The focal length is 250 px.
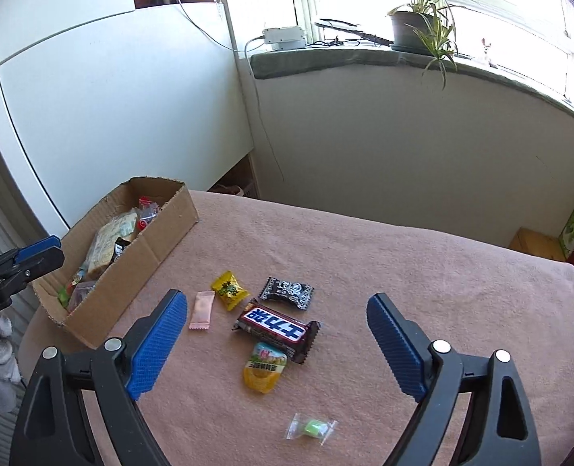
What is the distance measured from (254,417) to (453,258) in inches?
10.40

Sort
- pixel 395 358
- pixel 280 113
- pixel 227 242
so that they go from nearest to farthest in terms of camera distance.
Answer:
pixel 395 358
pixel 227 242
pixel 280 113

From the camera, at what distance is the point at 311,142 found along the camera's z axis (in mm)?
689

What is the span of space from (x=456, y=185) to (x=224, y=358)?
693 mm

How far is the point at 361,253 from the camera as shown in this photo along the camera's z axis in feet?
0.90

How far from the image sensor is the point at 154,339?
0.07 m

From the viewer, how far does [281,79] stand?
600 millimetres

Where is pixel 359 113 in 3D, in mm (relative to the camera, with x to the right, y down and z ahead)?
(193, -308, 574)

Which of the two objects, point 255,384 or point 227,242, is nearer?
point 255,384

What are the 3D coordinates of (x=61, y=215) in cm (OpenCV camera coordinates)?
(-39.4, -2.7, 29.8)

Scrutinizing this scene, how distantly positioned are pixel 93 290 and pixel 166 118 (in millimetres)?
426

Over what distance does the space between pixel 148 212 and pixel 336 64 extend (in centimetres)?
55.1

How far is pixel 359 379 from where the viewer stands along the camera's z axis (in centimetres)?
17.7

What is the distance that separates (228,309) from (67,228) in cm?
34.6

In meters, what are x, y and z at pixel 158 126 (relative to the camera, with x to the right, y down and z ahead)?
(-0.280, -0.234, 0.456)

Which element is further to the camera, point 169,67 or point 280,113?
point 280,113

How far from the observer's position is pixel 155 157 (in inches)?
18.67

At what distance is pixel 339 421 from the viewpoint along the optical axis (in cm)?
15.3

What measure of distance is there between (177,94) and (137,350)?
0.58 meters

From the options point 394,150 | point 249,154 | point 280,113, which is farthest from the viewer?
point 249,154

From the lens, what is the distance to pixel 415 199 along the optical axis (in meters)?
0.66

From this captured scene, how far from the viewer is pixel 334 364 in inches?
7.50

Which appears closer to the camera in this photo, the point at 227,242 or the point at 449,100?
the point at 227,242
